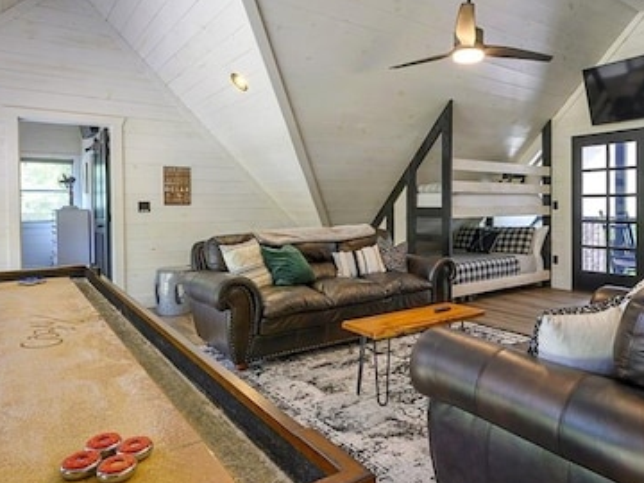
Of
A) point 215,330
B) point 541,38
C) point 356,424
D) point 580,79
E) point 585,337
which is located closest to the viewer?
point 585,337

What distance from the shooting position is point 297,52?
3.51 m

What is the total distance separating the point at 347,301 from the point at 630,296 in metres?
2.40

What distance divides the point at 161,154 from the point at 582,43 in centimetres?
436

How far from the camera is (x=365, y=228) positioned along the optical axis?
468 centimetres

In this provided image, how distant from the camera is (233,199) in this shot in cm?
538

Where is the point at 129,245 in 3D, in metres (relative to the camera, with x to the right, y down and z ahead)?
(-1.81, 0.02, 4.84)

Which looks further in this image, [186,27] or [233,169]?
[233,169]

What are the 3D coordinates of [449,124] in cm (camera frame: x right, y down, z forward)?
(131, -120, 477)

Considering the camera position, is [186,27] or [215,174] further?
[215,174]

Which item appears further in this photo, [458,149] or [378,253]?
[458,149]

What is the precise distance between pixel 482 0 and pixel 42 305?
3529mm

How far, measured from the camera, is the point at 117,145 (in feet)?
15.4

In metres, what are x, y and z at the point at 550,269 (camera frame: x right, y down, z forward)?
(2.84, 0.33, 5.84)

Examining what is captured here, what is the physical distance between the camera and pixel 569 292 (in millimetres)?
5528

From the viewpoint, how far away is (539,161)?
20.1 feet

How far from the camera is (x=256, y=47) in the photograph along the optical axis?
3.31m

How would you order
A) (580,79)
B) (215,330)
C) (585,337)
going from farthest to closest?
(580,79)
(215,330)
(585,337)

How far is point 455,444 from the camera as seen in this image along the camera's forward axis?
173cm

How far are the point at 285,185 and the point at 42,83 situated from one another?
91.4 inches

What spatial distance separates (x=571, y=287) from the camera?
18.4 feet

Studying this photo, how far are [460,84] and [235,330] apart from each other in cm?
302

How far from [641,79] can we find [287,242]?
12.8 feet
